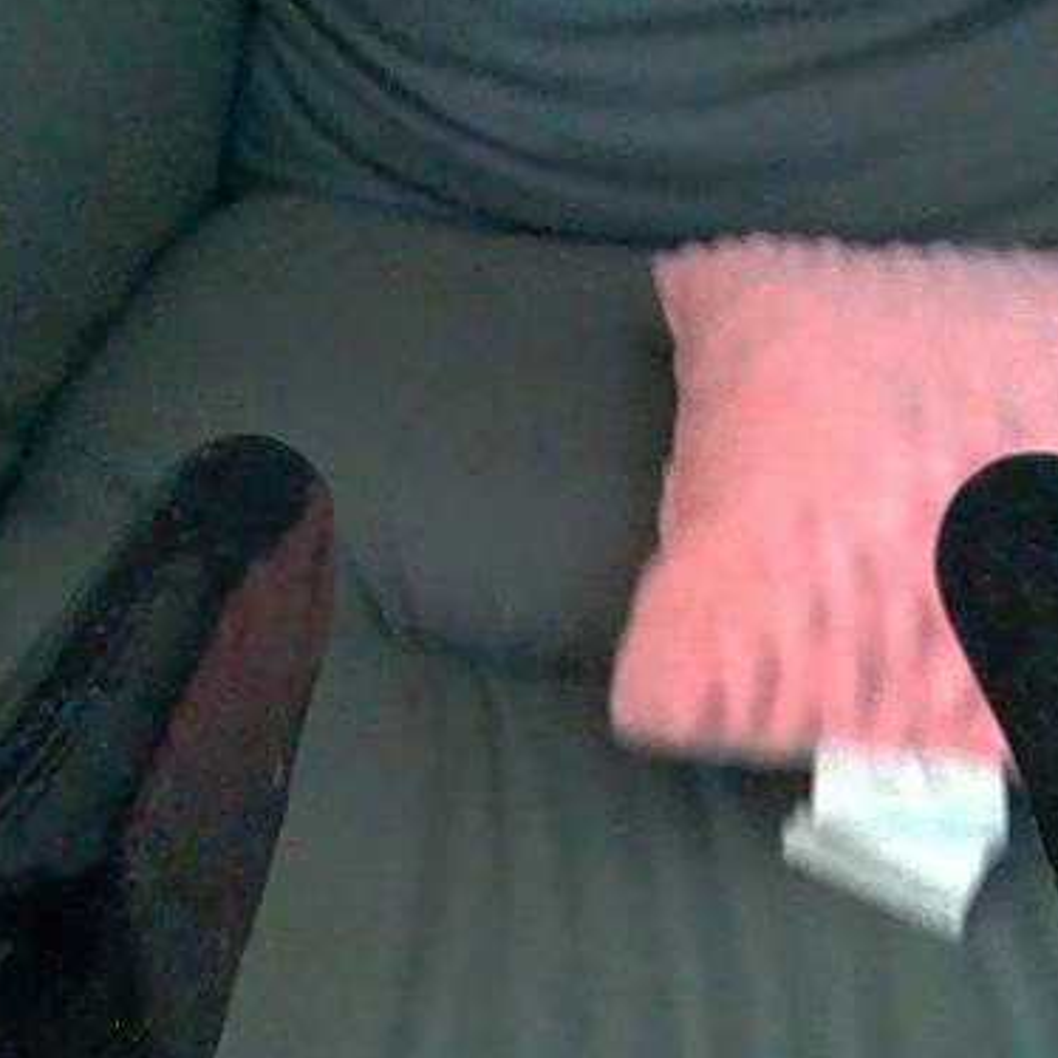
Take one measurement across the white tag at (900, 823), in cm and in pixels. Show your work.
Real size ~ 4.0 cm
Endpoints: (868, 900), (926, 762)
Apparent size = sqrt((926 - 868)**2 + (900 - 762)**2) = 150 px
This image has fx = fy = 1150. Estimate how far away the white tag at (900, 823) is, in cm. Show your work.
Distance = focal length * real size / apparent size = 1150 * 4.0 / 150 = 30.7 cm
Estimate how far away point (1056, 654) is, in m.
0.084
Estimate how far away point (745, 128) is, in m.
0.557
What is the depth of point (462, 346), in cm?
47.5
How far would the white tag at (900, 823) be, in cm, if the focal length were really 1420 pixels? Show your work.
Distance = focal length * real size / apparent size = 1420 * 4.0 / 150 = 37.9 cm
